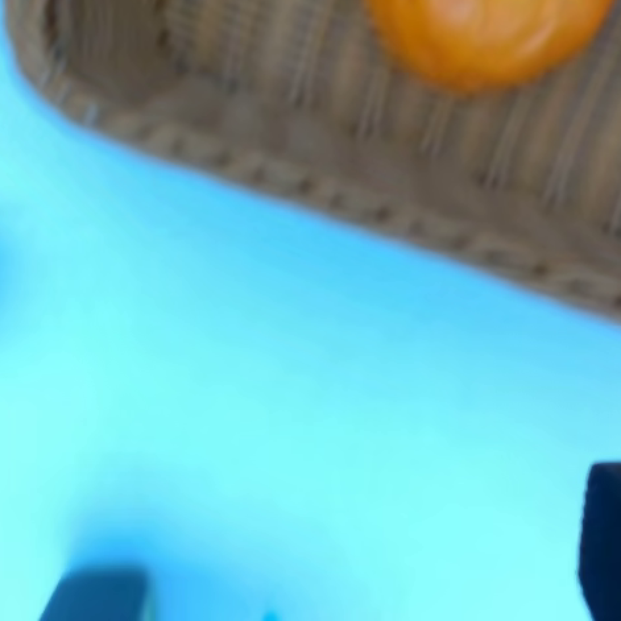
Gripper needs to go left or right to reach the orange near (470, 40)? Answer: right
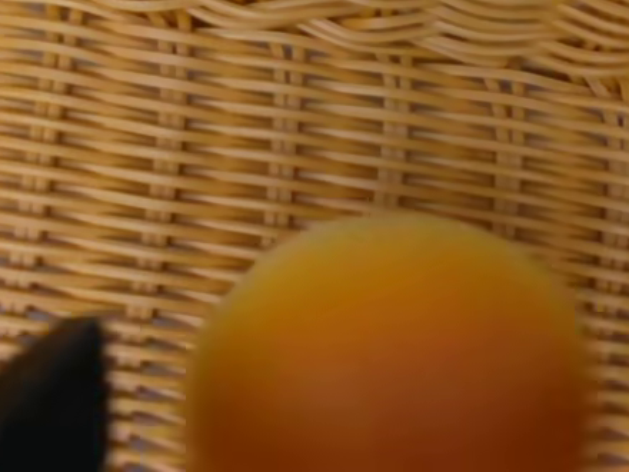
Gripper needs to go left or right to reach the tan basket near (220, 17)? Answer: left
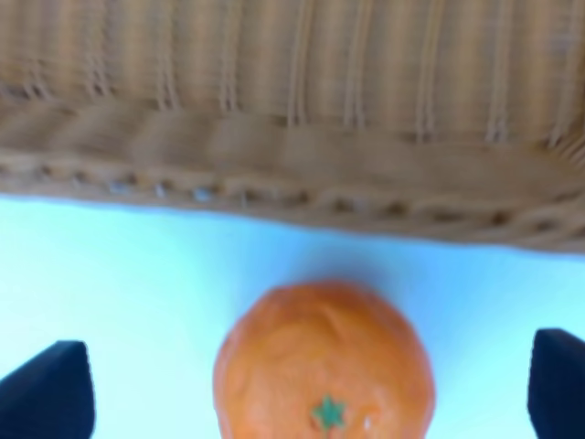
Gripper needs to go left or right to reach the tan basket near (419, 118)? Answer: right
